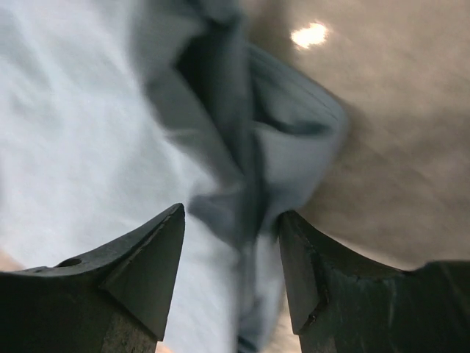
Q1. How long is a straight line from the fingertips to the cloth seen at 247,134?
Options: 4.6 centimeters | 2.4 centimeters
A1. 4.6 centimeters

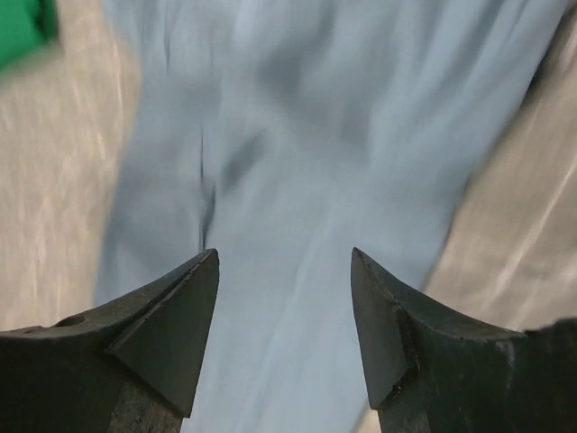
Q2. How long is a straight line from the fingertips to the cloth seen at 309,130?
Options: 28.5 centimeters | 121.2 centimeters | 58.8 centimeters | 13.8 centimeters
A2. 13.8 centimeters

